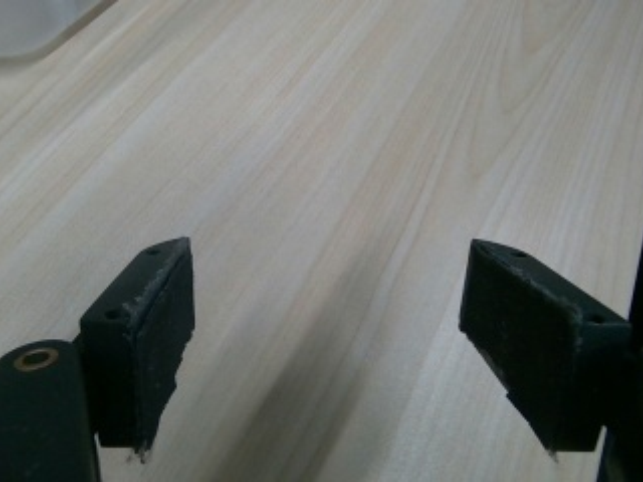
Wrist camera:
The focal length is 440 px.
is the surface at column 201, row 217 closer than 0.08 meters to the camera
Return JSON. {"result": false}
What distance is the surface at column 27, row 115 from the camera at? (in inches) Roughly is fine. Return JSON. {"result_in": 6}
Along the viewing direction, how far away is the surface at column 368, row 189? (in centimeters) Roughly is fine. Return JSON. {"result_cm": 16}
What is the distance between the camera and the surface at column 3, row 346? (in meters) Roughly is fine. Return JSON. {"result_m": 0.12}
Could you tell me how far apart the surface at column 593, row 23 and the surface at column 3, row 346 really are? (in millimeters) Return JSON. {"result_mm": 289}
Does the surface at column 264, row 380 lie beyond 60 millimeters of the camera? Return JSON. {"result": true}
